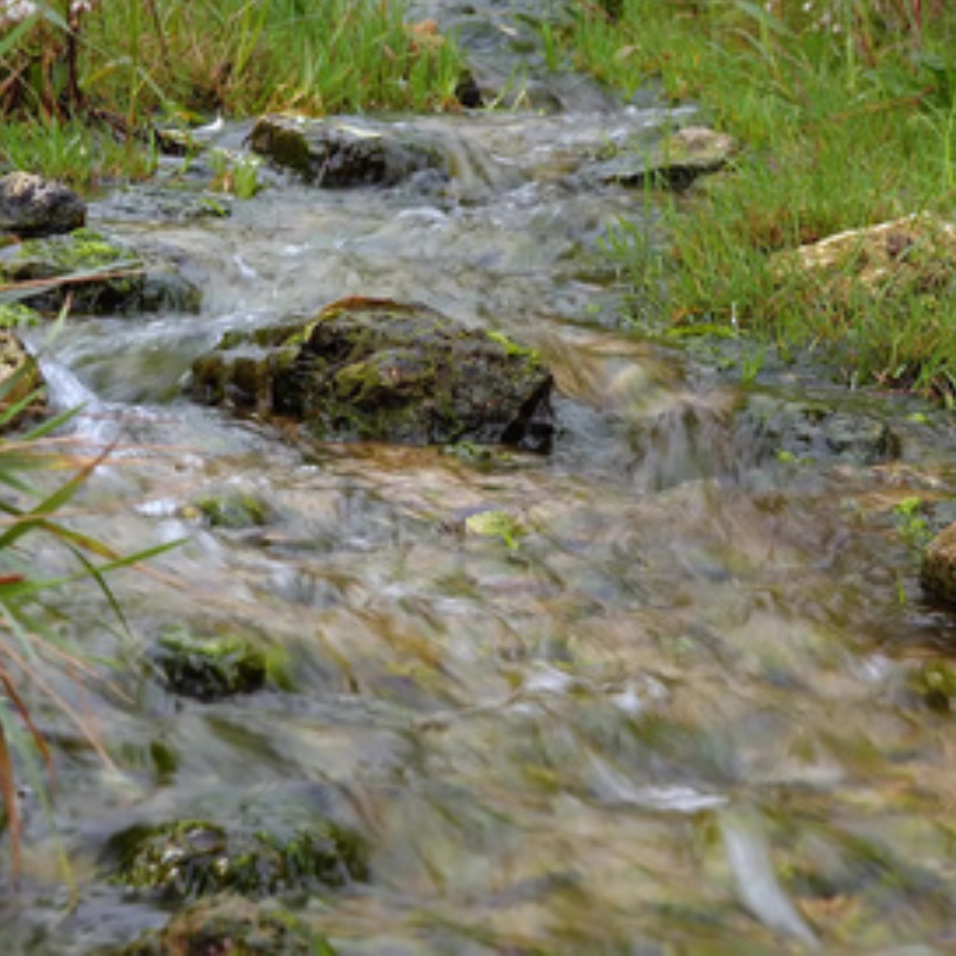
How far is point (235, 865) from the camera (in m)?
2.201
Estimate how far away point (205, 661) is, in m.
2.719
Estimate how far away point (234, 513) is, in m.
3.568
